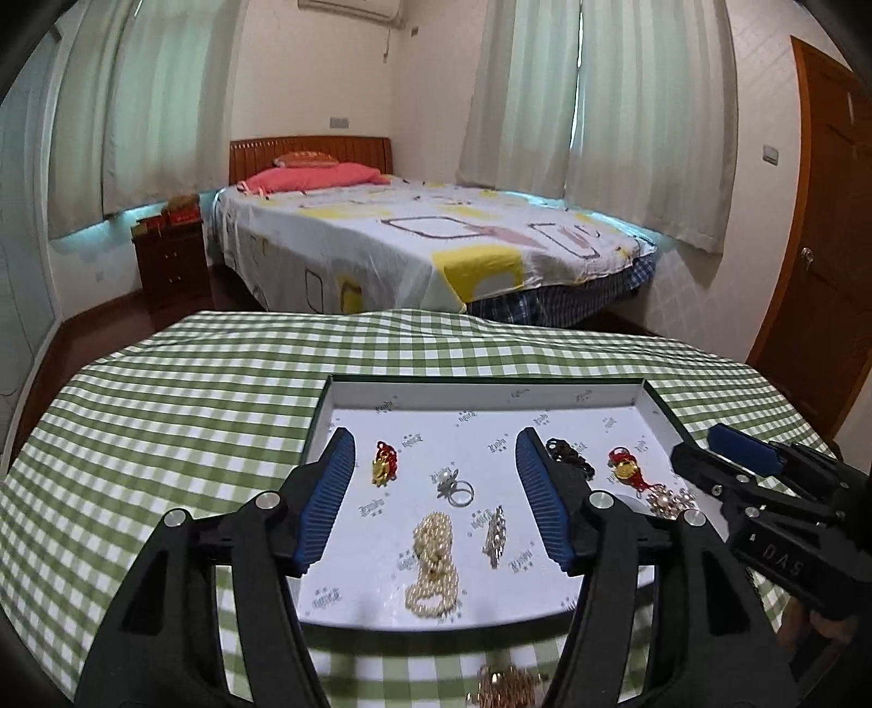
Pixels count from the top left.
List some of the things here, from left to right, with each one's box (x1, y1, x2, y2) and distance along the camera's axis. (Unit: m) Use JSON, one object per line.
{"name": "brown wooden nightstand", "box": [133, 221, 213, 313], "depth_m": 1.477}
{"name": "bed", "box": [210, 136, 656, 327], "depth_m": 0.613}
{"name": "red pillow", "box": [238, 163, 390, 194], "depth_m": 1.631}
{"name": "red pillow", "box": [273, 151, 339, 168], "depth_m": 1.786}
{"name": "white jewelry box", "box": [289, 376, 726, 631], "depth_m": 0.274}
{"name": "red and gold pendant", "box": [372, 441, 397, 486], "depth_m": 0.239}
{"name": "pearl necklace", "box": [405, 512, 458, 618], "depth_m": 0.184}
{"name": "silver ring", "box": [437, 469, 474, 508], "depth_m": 0.241}
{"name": "silver brooch", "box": [482, 505, 506, 569], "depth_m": 0.195}
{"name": "red and gold pendant", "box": [608, 447, 658, 494], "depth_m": 0.247}
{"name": "silver brooch", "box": [647, 484, 695, 520], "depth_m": 0.209}

